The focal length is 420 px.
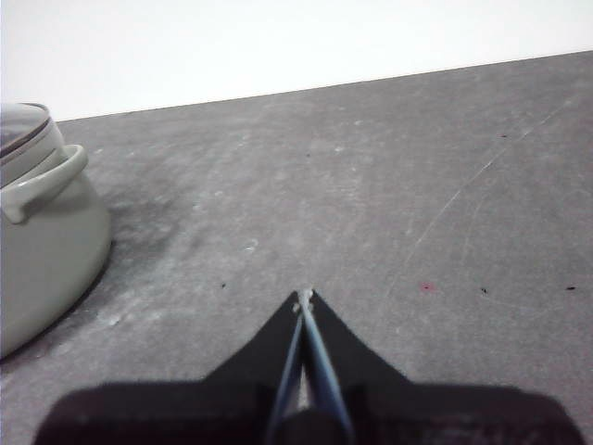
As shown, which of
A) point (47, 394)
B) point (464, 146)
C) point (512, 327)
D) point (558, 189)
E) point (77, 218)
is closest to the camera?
point (512, 327)

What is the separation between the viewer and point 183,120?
2.412ft

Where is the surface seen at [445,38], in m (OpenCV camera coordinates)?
(0.230, -0.298, 0.685)

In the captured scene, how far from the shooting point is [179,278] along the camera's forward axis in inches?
14.09

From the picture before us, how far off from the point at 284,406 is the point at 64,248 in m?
0.287

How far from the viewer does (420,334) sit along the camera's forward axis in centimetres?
26.3

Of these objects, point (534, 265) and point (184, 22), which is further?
point (184, 22)

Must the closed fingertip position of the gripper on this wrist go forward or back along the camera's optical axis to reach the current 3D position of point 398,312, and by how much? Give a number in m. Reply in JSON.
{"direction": "forward", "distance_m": 0.147}

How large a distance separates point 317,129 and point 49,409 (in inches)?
17.57

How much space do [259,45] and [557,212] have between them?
0.580 metres

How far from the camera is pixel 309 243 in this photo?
0.365 m

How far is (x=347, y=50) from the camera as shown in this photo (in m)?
0.721

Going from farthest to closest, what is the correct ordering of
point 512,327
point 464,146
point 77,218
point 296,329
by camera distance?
point 464,146
point 77,218
point 512,327
point 296,329

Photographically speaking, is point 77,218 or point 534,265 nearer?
point 534,265

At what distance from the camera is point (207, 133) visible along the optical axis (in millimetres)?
660

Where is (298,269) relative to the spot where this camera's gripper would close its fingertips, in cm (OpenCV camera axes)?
(-0.4, 1.3, 20.5)

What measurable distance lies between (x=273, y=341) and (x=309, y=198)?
34.0 centimetres

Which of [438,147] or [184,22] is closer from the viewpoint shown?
[438,147]

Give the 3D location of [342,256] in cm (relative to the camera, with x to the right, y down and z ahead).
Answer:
(3.2, 2.9, 34.2)

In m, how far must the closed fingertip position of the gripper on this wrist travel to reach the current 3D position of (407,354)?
0.145

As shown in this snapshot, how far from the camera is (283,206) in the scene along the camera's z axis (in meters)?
0.427

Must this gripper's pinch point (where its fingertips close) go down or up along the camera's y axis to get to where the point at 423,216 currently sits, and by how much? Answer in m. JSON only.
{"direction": "up", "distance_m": 0.030}

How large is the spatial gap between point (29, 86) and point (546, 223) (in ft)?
3.189

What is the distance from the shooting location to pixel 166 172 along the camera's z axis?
557 mm

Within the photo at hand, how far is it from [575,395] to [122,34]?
0.849 meters

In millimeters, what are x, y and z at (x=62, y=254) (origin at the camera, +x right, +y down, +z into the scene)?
(-180, 25, 314)

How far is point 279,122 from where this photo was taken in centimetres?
64.0
